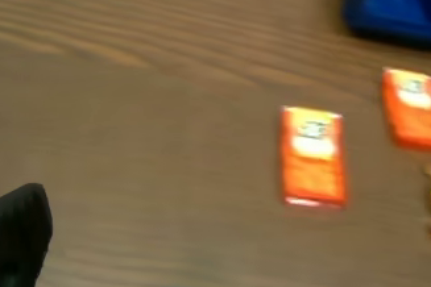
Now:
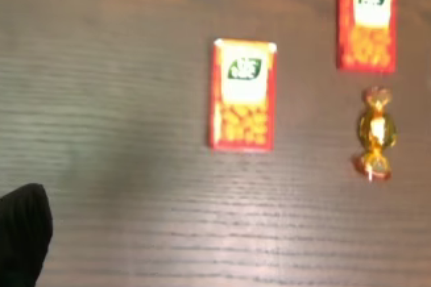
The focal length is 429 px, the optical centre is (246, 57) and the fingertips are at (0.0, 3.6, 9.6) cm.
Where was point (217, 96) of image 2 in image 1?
[288, 153]
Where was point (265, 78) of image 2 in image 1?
[332, 140]
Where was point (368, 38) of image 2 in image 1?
[416, 118]
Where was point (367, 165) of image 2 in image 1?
out of view
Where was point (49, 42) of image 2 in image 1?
[150, 110]
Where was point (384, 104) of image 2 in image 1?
out of view
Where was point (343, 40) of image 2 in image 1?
[393, 118]
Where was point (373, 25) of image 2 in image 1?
[418, 108]
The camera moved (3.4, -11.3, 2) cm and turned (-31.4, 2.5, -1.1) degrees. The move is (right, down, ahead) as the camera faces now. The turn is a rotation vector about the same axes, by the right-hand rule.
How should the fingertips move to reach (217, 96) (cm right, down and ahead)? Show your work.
In image 1: (288, 153)
Lens distortion: small
Corrected for the turn = (288, 153) rotated by (31.4, -2.5, 1.1) degrees = (270, -88)
Shift in y = -88 - 96 = -184 px
Pixels from centre = -88 - 57 = -145 px
Depth = (focal length × move down - pixels from centre × move ahead) / shift = (429 × (-11.3) - (-145) × 2) / (-184) = (-4847.7 - (-290)) / (-184) = -4557.7 / (-184) = 24.8 cm
Right of the camera = (x - centre x) × depth / focal length = (217 - 246) × 24.8 / 429 = -1.7 cm
Down from the camera = (y - centre y) × depth / focal length = (96 - 57) × 24.8 / 429 = 2.3 cm
Offset = (right, down, depth) - fingertips = (-1.7, 2.3, 24.8) - (0.0, 3.6, 9.6) = (-1.7, -1.3, 15.2) cm
If I closed now, would that point be between the fingertips? no
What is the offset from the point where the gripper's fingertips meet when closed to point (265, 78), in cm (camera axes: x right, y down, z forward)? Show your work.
In image 1: (332, 140)
Lens distortion: small
Corrected for the turn = (332, 140) rotated by (31.4, -2.5, 1.1) degrees = (316, -101)
Shift in y = -101 - 78 = -179 px
Pixels from centre = -101 - 57 = -158 px
Depth = (focal length × move down - pixels from centre × move ahead) / shift = (429 × (-11.3) - (-158) × 2) / (-179) = (-4847.7 - (-316)) / (-179) = -4531.7 / (-179) = 25.3 cm
Right of the camera = (x - centre x) × depth / focal length = (265 - 246) × 25.3 / 429 = 1.1 cm
Down from the camera = (y - centre y) × depth / focal length = (78 - 57) × 25.3 / 429 = 1.2 cm
Offset = (right, down, depth) - fingertips = (1.1, 1.2, 25.3) - (0.0, 3.6, 9.6) = (1.1, -2.4, 15.7) cm
If I closed now, would that point be between the fingertips? no
